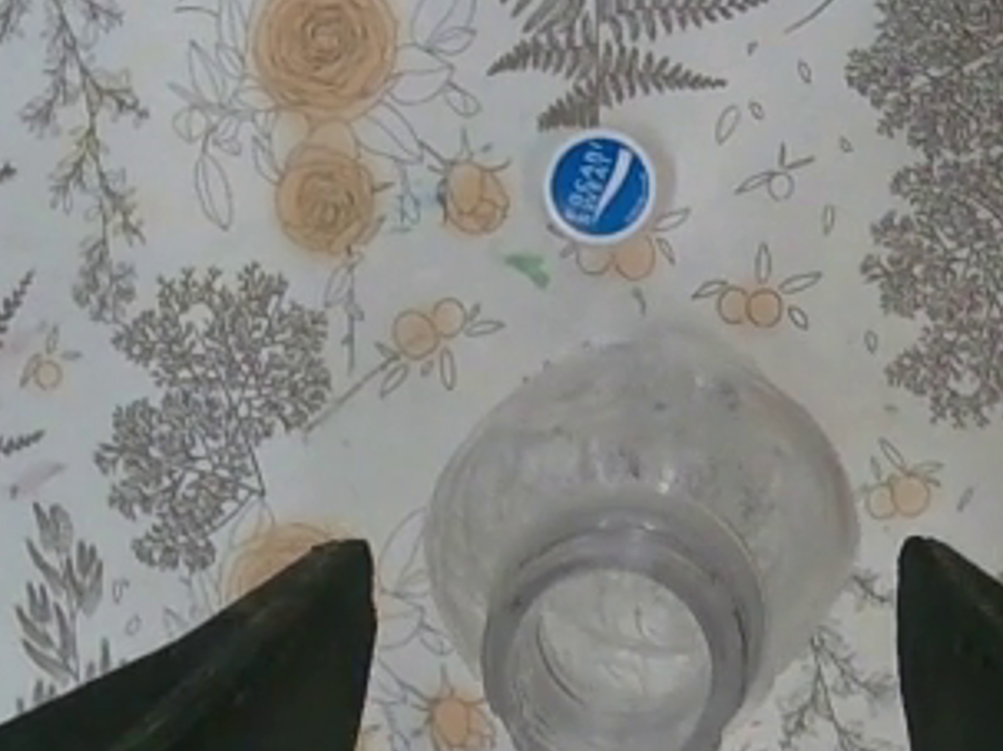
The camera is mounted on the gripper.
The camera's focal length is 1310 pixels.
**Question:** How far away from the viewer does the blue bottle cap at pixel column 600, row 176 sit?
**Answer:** The blue bottle cap at pixel column 600, row 176 sits about 32 cm away.

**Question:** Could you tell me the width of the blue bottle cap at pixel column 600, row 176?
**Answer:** That'd be about 3 cm.

